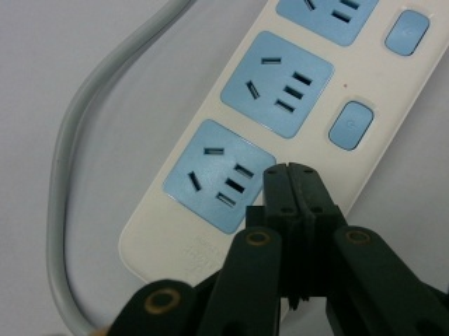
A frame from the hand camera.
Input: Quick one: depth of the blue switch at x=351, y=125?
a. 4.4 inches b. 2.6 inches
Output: a. 4.4 inches
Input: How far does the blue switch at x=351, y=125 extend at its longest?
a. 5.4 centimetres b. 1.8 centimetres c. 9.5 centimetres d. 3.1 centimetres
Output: b. 1.8 centimetres
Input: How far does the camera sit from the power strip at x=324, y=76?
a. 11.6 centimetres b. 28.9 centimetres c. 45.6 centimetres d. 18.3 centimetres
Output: a. 11.6 centimetres
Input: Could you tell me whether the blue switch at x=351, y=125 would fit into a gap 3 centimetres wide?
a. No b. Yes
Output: b. Yes
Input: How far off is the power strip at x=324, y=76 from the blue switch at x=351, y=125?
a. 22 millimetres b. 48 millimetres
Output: a. 22 millimetres
